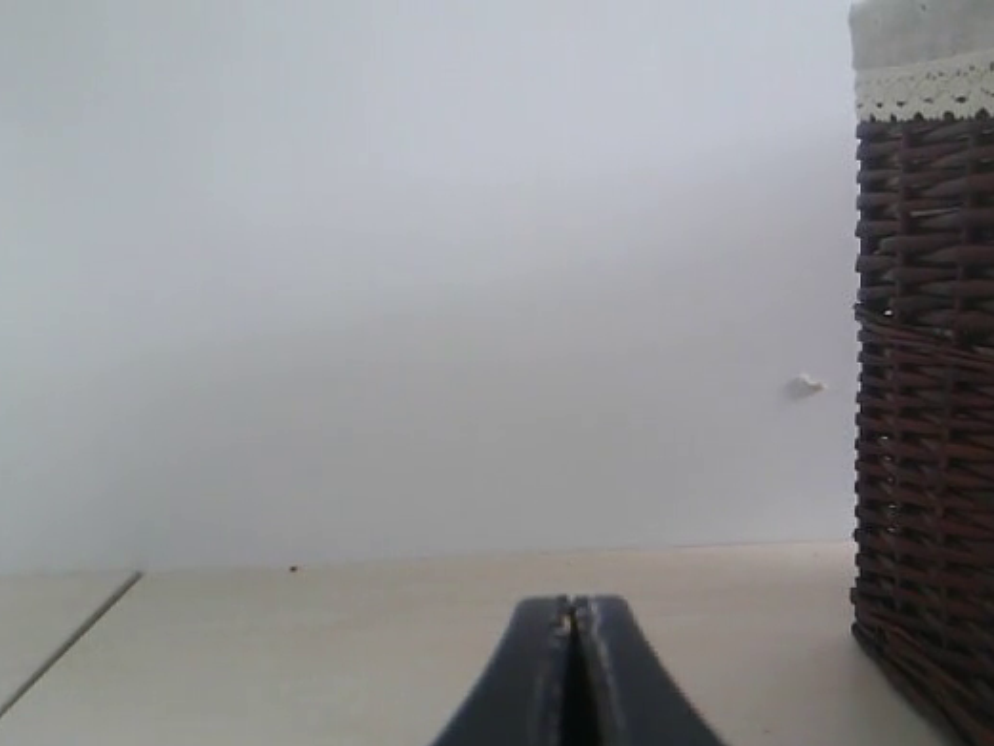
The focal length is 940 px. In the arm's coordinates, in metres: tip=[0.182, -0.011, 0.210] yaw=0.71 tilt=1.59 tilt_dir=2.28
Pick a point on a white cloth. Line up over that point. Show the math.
White cloth: pixel (933, 58)
Where the gripper would land: below the picture
Error right in the picture ~ 0.158 m
Error up in the picture ~ 0.325 m
Picture right, in the arm's axes = (cos(yaw), sin(yaw)) = (cos(0.71), sin(0.71)) = (0.758, 0.652)
Picture up, in the arm's axes = (-sin(yaw), cos(yaw)) = (-0.652, 0.758)
Move = error right * picture right + error up * picture up = 0.158 * (0.758, 0.652) + 0.325 * (-0.652, 0.758) = (-0.092, 0.349) m
New position = tip + move = (0.182, -0.011) + (-0.092, 0.349) = (0.090, 0.338) m
Distance to move = sqrt((-0.092)**2 + 0.349**2) = 0.361 m
Lined up before the move (within 0.02 m)? 0.361 >= 0.02, so no
